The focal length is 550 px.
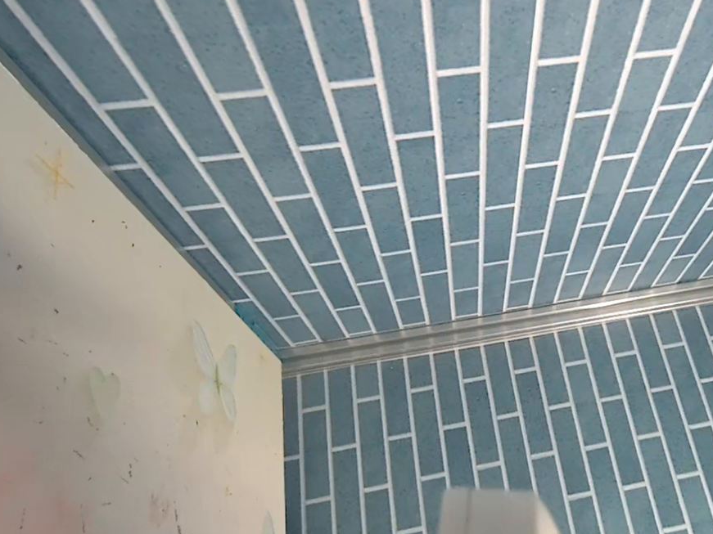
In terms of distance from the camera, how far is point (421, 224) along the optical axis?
61.6 centimetres

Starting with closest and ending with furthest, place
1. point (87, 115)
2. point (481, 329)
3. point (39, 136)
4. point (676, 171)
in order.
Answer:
point (39, 136) → point (87, 115) → point (676, 171) → point (481, 329)

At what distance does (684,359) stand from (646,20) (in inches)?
22.55

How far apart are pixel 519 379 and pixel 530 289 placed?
13.5 cm

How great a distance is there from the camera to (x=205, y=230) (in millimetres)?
611

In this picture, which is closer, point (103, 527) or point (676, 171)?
point (103, 527)

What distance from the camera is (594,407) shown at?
76.4 centimetres

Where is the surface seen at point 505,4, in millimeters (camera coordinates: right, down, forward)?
(105, -170, 378)

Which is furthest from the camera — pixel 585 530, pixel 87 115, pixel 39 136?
pixel 585 530

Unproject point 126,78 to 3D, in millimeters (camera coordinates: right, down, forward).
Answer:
(-148, -121, 447)

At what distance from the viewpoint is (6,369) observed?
1.161 ft

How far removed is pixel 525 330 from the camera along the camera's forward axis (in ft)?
2.73

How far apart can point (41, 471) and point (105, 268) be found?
14.3 centimetres

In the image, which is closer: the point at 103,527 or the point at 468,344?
the point at 103,527

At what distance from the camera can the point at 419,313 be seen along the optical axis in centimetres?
82.1

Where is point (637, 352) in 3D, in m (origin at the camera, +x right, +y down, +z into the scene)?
(0.442, 0.127, 0.784)

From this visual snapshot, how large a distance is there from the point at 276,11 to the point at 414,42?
0.301 feet

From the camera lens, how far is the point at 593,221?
0.62m

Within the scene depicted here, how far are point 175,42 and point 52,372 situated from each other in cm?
20.9

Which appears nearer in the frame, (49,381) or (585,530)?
(49,381)

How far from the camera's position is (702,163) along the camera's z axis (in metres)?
0.53

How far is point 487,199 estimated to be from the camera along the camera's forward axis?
1.899ft

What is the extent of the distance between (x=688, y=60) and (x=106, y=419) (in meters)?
0.51
